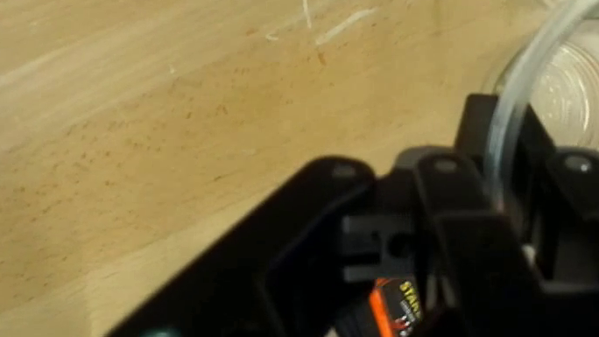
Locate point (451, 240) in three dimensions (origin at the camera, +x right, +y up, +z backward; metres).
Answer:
(0.023, -0.011, -0.095)

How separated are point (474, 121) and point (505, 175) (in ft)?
0.05

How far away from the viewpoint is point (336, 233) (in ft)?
0.38

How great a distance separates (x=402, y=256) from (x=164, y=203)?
0.30 meters

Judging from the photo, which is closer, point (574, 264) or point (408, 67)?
point (574, 264)

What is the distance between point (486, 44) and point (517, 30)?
2.1cm

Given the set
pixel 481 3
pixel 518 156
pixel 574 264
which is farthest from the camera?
pixel 481 3

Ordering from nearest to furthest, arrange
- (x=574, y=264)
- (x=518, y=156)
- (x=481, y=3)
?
1. (x=574, y=264)
2. (x=518, y=156)
3. (x=481, y=3)

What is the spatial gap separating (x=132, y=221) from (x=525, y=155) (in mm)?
311

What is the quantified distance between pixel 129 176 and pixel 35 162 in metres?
0.05

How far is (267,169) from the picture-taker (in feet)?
1.31

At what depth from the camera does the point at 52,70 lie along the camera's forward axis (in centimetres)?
39.2

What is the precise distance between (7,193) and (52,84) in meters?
0.07

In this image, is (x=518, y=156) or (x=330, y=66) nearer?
(x=518, y=156)

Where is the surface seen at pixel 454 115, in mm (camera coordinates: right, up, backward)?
(97, 32, -390)

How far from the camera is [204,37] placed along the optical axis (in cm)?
38.6

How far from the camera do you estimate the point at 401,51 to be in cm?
38.4

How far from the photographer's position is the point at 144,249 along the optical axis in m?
0.41

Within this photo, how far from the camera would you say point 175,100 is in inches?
15.46

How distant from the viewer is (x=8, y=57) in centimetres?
39.2

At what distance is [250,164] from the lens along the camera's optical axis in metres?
0.40

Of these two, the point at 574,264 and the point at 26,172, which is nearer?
the point at 574,264

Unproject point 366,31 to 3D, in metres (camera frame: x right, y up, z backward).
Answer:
(0.041, 0.083, -0.383)
